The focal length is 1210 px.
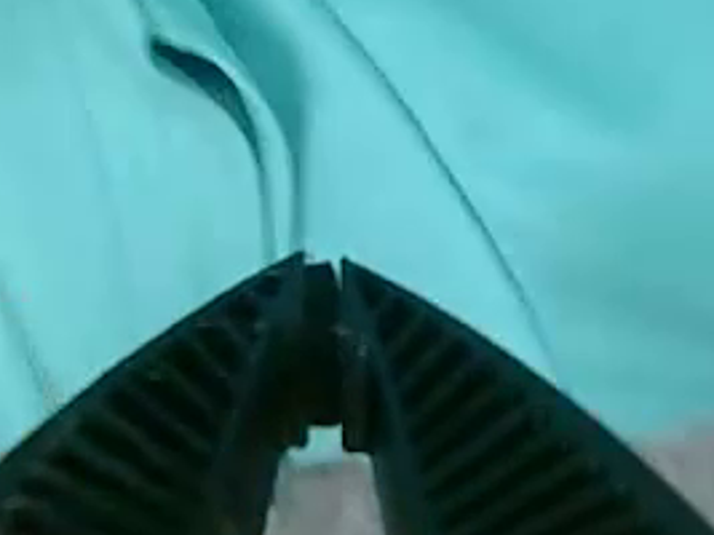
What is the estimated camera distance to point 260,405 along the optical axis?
0.115m

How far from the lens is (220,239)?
20.9 centimetres

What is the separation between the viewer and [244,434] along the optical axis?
0.360 ft

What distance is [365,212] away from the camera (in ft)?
0.667

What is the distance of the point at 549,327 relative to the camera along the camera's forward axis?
0.214 m

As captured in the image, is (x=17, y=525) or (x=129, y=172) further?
(x=129, y=172)

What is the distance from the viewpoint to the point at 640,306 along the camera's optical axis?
21.0cm

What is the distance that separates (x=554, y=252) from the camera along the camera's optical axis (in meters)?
0.205

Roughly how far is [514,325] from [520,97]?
43 millimetres

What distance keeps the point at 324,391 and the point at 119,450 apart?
0.097ft

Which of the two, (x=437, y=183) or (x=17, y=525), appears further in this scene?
(x=437, y=183)

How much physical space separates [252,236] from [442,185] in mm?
34

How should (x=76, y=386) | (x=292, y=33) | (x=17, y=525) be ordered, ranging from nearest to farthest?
(x=17, y=525) < (x=292, y=33) < (x=76, y=386)

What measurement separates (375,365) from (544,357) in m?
0.102

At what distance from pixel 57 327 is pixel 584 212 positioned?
95mm

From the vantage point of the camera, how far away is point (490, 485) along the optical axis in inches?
4.00

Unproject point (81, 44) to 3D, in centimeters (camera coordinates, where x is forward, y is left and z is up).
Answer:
(19.2, 4.4, 3.5)

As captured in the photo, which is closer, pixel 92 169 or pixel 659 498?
pixel 659 498

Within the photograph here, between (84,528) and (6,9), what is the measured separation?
0.116 metres

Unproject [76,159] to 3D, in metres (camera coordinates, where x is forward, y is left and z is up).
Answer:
(0.203, 0.046, 0.018)

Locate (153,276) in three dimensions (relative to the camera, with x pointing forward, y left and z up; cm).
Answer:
(21.4, 3.5, -0.1)

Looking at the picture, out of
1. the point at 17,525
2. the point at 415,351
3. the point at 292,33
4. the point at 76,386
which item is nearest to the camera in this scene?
the point at 17,525

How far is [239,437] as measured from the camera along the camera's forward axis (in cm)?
10.8
